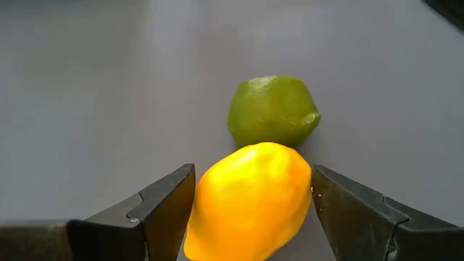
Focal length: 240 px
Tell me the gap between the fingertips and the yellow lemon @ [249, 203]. Around 24mm
